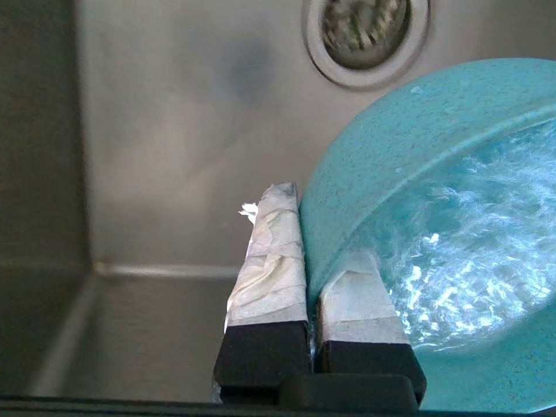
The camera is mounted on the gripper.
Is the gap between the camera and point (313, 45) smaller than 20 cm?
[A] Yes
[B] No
B
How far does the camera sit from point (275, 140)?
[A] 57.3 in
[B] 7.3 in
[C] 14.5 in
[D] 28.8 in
C
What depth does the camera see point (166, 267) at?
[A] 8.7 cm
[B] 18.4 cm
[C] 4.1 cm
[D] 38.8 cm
D
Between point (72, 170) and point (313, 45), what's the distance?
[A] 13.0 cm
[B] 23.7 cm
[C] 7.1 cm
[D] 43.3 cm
B
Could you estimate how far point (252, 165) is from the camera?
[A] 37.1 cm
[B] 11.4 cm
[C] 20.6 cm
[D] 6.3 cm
A
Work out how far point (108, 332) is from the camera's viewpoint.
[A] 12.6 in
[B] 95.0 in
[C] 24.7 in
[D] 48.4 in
A
